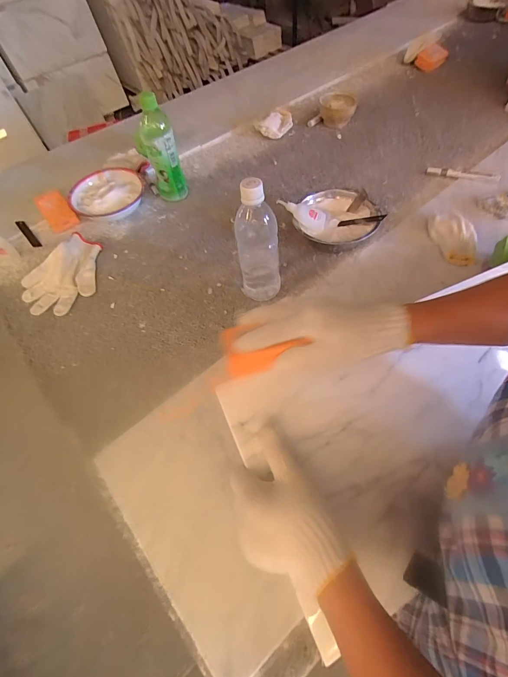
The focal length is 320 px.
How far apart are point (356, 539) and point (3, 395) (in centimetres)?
158.7

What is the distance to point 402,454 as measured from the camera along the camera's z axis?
1.273 ft

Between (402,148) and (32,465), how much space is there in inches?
62.15

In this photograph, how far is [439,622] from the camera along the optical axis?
1.071 ft

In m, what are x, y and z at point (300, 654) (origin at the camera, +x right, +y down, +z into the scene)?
(0.047, 0.320, 0.329)

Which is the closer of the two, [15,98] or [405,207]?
[405,207]

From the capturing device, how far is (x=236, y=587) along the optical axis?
355 mm

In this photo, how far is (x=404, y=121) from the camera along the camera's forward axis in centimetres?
86.4

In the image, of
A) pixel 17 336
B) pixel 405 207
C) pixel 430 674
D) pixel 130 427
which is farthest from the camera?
pixel 405 207

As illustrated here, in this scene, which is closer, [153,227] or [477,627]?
[477,627]

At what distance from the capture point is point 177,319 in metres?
0.571

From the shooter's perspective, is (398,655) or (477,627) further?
(398,655)

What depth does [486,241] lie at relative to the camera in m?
0.621

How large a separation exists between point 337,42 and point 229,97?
49.0 centimetres

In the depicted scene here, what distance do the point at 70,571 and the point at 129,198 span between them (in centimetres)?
112.7

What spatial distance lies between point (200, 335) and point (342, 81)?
38.91 inches

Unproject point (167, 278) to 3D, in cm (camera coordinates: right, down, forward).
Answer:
(-16.4, -11.4, 61.9)

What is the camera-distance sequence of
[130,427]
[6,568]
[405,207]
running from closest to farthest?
1. [130,427]
2. [405,207]
3. [6,568]

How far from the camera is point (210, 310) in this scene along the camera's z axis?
0.580 m

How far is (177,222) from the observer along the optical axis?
704 millimetres

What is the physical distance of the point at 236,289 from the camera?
0.600m

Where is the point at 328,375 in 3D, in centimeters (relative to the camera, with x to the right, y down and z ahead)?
(8.6, 4.3, 37.5)

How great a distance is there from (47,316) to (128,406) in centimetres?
26.0
